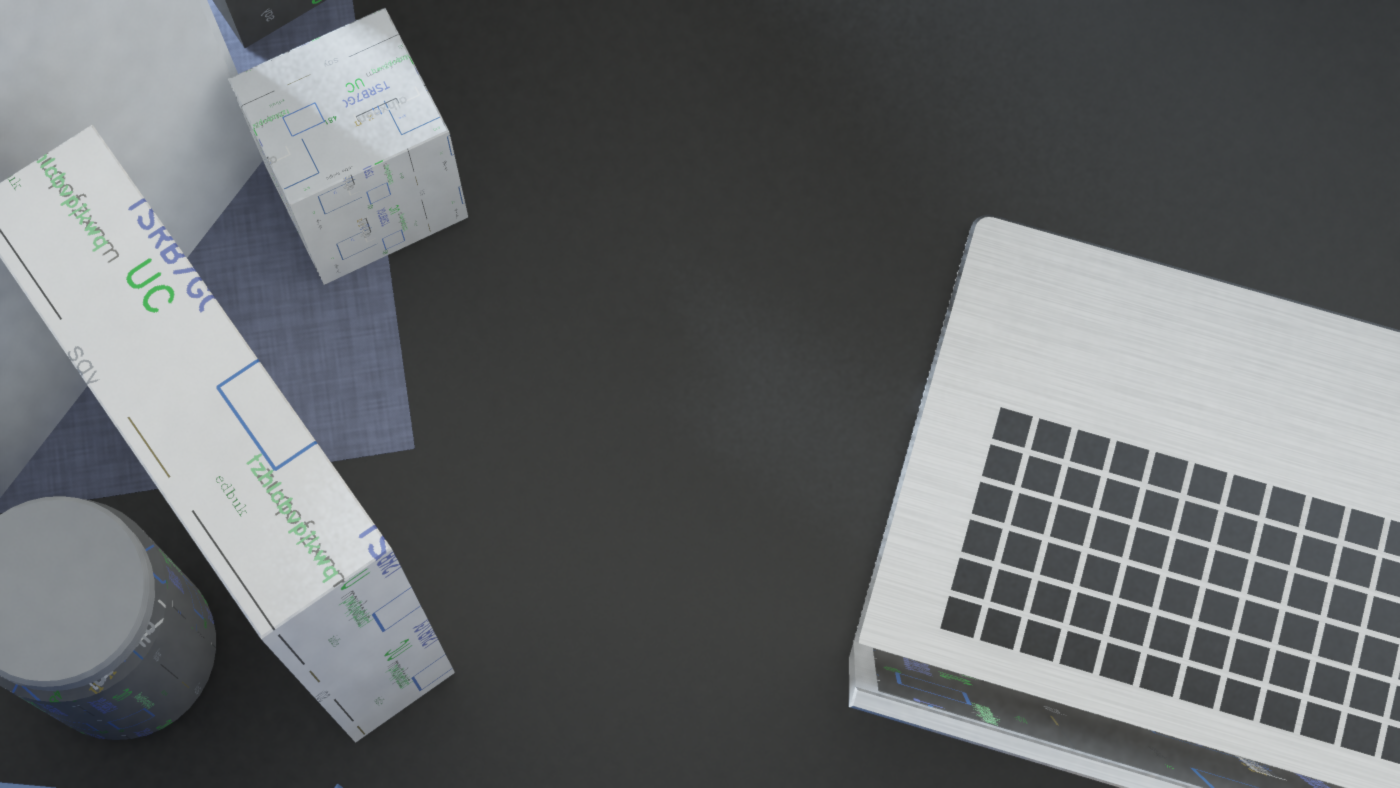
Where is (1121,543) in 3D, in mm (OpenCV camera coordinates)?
(197, 70, 1128)

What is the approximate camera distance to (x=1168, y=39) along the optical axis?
3.978 ft

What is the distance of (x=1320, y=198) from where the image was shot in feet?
3.91

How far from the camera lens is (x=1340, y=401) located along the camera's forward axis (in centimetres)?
115.0

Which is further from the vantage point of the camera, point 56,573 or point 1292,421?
point 1292,421

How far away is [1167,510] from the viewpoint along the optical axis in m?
1.13

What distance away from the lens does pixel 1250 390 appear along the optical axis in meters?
1.15

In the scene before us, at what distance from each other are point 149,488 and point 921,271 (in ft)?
1.26

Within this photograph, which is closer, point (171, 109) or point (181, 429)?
point (181, 429)

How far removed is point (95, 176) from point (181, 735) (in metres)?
0.32

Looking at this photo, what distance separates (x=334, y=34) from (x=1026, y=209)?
0.35m

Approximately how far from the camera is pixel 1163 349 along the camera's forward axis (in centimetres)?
115.5

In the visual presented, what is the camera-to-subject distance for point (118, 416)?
86.8 centimetres

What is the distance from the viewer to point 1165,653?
3.659 ft

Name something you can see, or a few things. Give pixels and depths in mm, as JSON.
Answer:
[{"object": "box", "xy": [353, 144], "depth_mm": 1069}]

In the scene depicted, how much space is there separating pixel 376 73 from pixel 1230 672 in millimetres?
476

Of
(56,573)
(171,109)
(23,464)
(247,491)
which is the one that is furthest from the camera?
(23,464)

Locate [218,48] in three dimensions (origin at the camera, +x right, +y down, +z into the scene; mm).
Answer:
(-212, -152, 1062)
